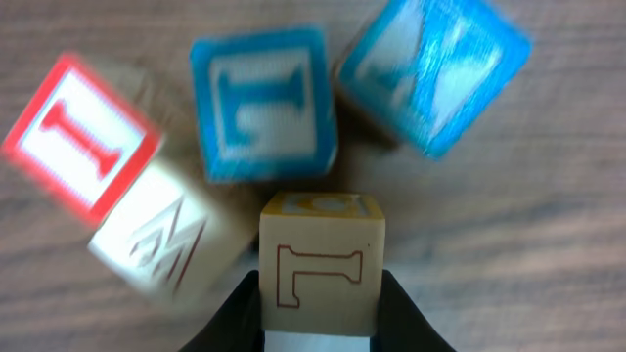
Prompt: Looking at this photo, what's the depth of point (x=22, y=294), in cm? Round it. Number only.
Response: 12

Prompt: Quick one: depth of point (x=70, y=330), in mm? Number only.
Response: 121

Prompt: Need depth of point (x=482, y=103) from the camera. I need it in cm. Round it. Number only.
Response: 7

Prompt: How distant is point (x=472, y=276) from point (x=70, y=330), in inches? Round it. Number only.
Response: 6

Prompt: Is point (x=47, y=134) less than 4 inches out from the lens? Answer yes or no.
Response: Yes

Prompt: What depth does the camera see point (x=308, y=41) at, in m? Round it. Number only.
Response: 0.07

